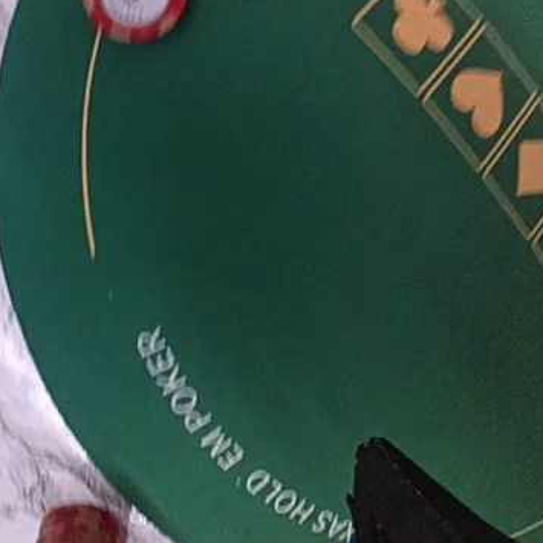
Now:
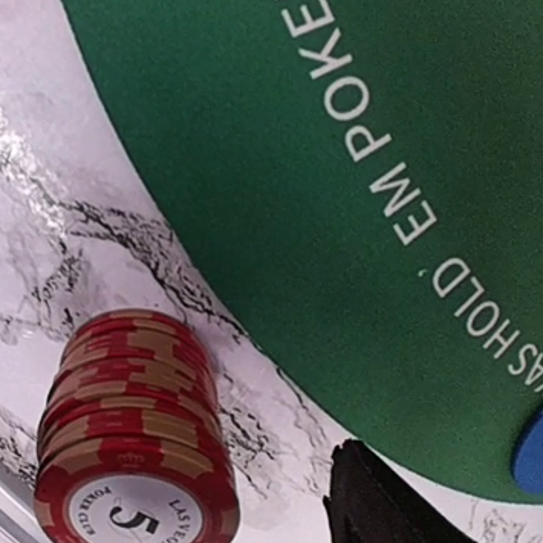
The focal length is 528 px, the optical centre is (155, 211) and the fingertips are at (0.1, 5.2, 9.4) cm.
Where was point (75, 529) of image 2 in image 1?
out of view
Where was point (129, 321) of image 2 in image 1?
[75, 510]
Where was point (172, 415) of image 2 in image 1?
out of view
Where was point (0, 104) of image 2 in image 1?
[0, 400]
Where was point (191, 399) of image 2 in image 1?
out of view
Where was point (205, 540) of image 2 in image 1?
out of view
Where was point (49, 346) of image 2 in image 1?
[32, 522]
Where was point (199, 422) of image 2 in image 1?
out of view
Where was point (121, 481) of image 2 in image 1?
out of view
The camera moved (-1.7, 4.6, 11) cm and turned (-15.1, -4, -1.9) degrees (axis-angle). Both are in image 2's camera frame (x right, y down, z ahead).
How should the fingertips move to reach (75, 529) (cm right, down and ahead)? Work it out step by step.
Match in image 1: out of view, so can't triangulate
Depth: about 8.9 cm
Right of the camera: about -1.6 cm
Down from the camera: about 6.2 cm
Offset = (right, down, depth) - fingertips = (-1.6, 6.2, 8.9) - (0.1, 5.2, 9.4) = (-1.7, 1.0, -0.5) cm
Between the fingers? yes
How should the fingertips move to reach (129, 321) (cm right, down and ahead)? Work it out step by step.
Match in image 1: (75, 510)
Lens distortion: too large to triangulate
Depth: about 12.2 cm
Right of the camera = (x - centre x) * depth / focal length = (129 - 155) * 12.2 / 528 = -0.6 cm
Down from the camera = (y - centre y) * depth / focal length = (321 - 211) * 12.2 / 528 = 2.5 cm
Offset = (right, down, depth) - fingertips = (-0.6, 2.5, 12.2) - (0.1, 5.2, 9.4) = (-0.7, -2.7, 2.8) cm
Between the fingers? no
